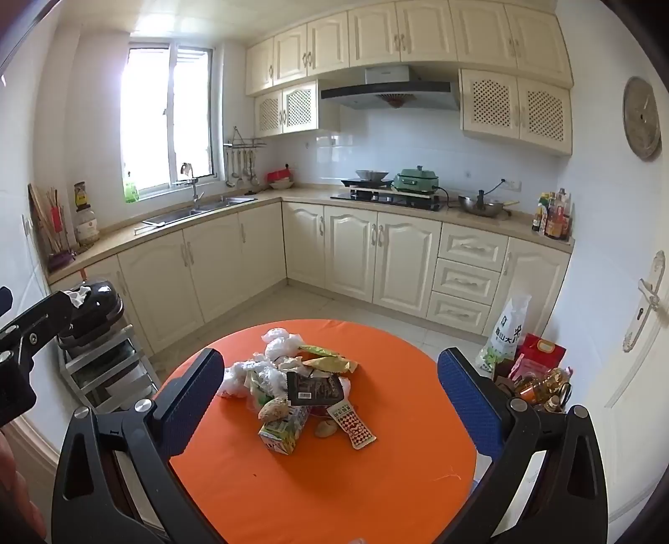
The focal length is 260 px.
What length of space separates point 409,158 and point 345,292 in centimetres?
111.2

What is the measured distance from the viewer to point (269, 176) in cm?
227.5

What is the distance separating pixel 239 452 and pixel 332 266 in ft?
5.140

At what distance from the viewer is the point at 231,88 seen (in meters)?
1.651

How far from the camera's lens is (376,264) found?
1.609 m

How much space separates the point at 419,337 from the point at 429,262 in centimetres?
47.1

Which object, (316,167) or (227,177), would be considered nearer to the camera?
(227,177)

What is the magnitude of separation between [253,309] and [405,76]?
1898 mm

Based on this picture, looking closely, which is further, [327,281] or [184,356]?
[327,281]

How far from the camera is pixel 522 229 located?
43.87 inches

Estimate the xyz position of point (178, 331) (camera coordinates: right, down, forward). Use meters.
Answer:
(-0.917, 0.342, 1.360)

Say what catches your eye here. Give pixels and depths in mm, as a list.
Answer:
- gold foil packet (330, 363): 411 mm
- glossy black wrapper (315, 389): 345 mm
- boxy green carton (284, 431): 285 mm
- flat red-checked sachet (351, 424): 327 mm
- round bench (335, 481): 253 mm
- trash (293, 385): 337 mm

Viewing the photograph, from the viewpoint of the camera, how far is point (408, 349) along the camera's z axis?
487mm

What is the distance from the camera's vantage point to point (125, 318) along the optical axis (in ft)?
2.006

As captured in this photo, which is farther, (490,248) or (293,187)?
(293,187)

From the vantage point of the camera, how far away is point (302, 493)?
23.7 centimetres

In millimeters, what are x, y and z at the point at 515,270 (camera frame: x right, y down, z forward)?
(1001, -27, 1119)

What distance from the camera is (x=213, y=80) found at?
1.554 m
